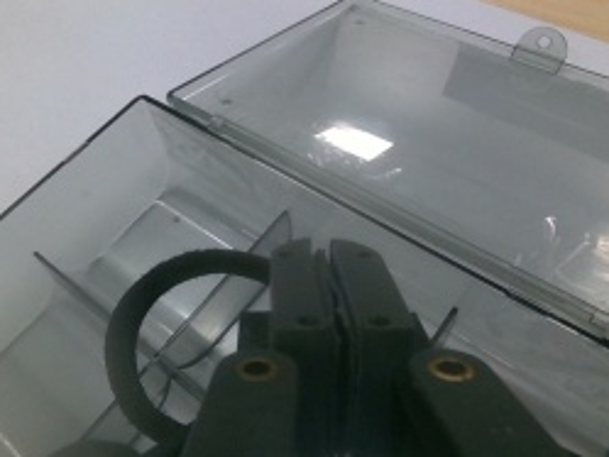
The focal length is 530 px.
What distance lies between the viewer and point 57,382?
0.17 meters

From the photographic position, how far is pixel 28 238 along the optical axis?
0.533 feet

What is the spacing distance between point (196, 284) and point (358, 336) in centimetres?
11.3

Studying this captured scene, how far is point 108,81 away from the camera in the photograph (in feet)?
0.82

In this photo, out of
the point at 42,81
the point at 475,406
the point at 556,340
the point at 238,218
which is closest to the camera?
the point at 475,406

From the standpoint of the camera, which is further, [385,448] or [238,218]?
[238,218]

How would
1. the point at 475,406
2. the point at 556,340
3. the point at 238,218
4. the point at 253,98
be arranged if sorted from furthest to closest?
the point at 253,98 > the point at 238,218 > the point at 556,340 > the point at 475,406

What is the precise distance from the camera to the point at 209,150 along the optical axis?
17.5 centimetres

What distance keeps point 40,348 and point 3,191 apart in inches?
3.18

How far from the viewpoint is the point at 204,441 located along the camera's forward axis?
57 millimetres

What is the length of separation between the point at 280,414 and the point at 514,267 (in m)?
0.13

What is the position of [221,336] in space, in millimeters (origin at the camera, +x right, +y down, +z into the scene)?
(-26, 34, 164)

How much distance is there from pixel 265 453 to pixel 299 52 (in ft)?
0.71

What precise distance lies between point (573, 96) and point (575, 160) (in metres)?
0.03

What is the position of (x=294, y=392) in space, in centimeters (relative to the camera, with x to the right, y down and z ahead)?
(-0.1, 2.1, 6.6)

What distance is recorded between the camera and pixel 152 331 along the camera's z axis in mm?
171

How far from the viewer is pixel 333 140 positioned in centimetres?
21.5

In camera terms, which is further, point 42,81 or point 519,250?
point 42,81

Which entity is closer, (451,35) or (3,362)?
(3,362)

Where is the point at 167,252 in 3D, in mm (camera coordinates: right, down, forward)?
(-50, 9, 190)

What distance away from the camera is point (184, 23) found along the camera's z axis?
0.885ft

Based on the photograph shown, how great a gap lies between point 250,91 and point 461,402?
0.641 ft

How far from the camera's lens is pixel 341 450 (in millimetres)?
81
